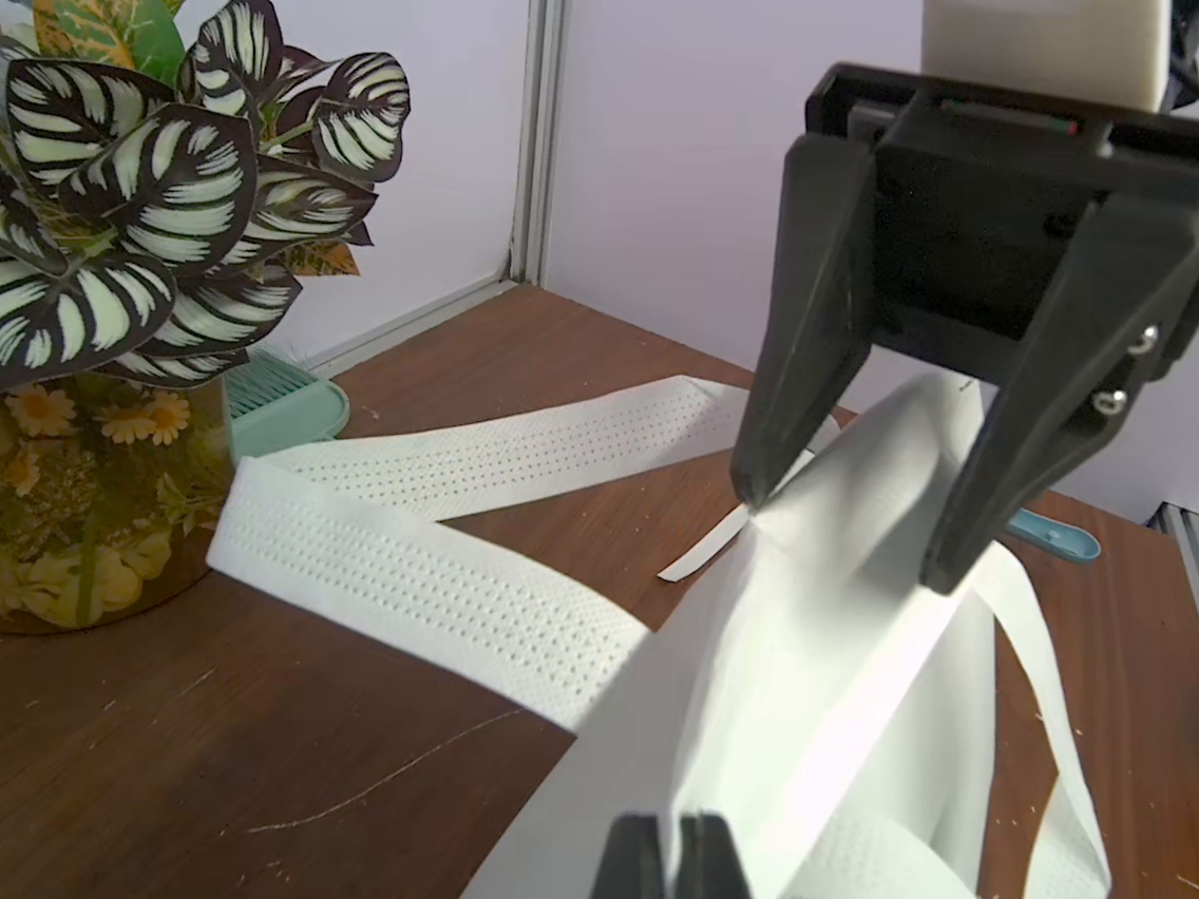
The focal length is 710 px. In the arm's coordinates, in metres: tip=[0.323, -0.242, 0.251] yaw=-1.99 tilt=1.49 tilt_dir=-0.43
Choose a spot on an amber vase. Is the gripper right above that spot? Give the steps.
Amber vase: at (70, 475)
Where the gripper would land: (674, 831)
Gap right in the picture ≈ -0.260 m
Gap up in the picture ≈ 0.213 m
Picture right, in the arm's axes = (cos(yaw), sin(yaw)) = (cos(-1.99), sin(-1.99)) = (-0.407, -0.913)
Picture up, in the arm's axes = (-sin(yaw), cos(yaw)) = (0.913, -0.407)
Move = gap right × picture right + gap up × picture up = -0.260 × (-0.407, -0.913) + 0.213 × (0.913, -0.407) = (0.300, 0.151) m
Target = tip + move = (0.323, -0.242) + (0.300, 0.151) = (0.623, -0.091) m
Distance to move = √(0.300² + 0.151²) = 0.336 m
Lined up (within 0.02 m)? 0.336 ≥ 0.02, so no
